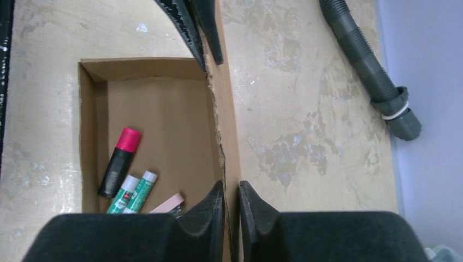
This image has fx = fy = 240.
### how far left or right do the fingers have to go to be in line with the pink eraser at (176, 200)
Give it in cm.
8.9 centimeters left to line up with the pink eraser at (176, 200).

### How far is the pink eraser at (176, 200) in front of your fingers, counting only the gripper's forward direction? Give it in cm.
Roughly 9.2 centimeters ahead of the tips.

